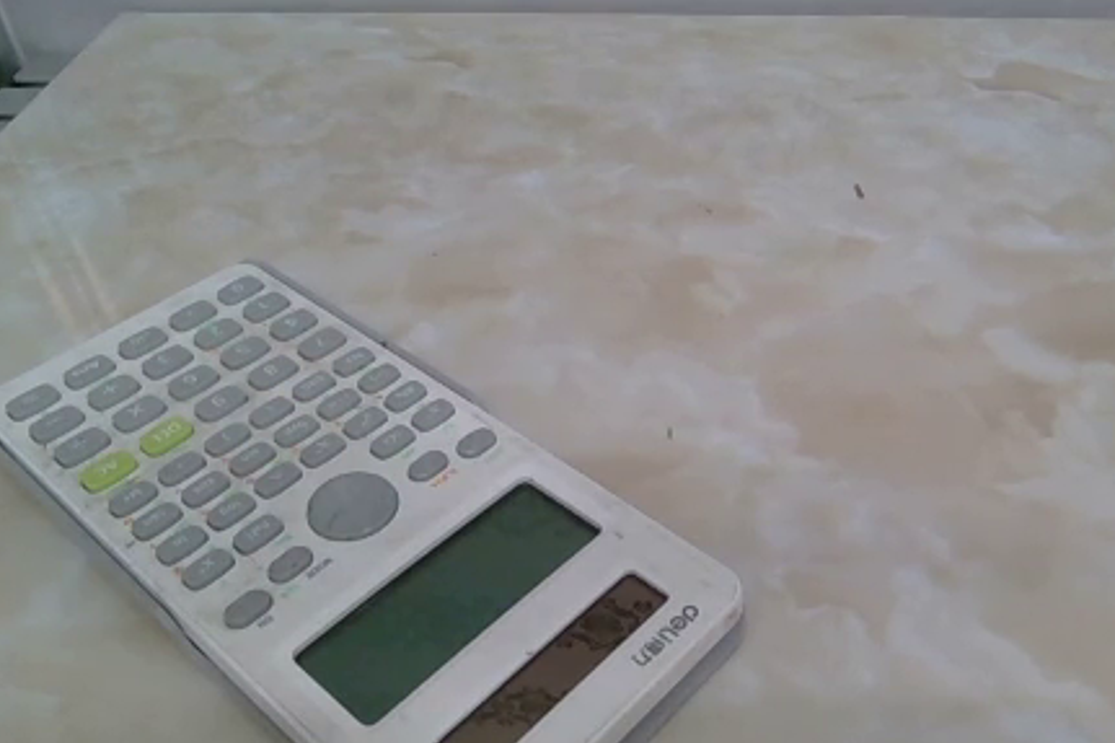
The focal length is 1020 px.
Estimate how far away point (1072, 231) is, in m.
0.30
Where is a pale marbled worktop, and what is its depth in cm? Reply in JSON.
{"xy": [1054, 384], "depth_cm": 25.1}
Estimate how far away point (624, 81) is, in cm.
37.1
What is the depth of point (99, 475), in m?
0.21
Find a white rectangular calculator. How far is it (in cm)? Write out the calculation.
Pixel: (360, 557)
Opposite edges: (218, 668), (481, 407)
Size in pixels = sqrt((481 - 218)^2 + (668 - 407)^2) = 371 px
Real size: about 7.8 cm
Depth = focal length * real size / size in pixels = 1020 * 7.8 / 371 = 21.4 cm
